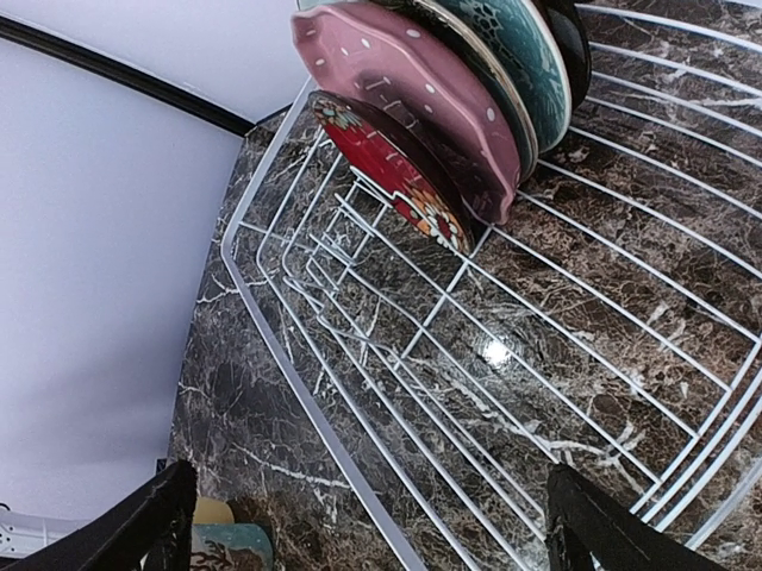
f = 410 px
Prompt: How far left/right must the TCP travel to sit in line with the pink plate at <363, 52>? Answer in cm. Digits only. Count right as positive.
Response: -0.5

Prompt: find the forward offset of the red floral plate at <387, 139> from the fingertips along the tool axis
Answer in cm. Digits only.
Response: 15.0

Prompt: Would you say the end effector should go up or down, in its camera view, to point directly at the pink plate at <363, 52>?
Response: up

Prompt: What planar move lines the claw up with the red floral plate at <387, 139>, no forward motion? Answer in cm. Digits only. Count right and down as positive.
Response: [0.8, -6.9]

Prompt: Left or right of the gripper: the dish rack at <567, 344>?
Response: right

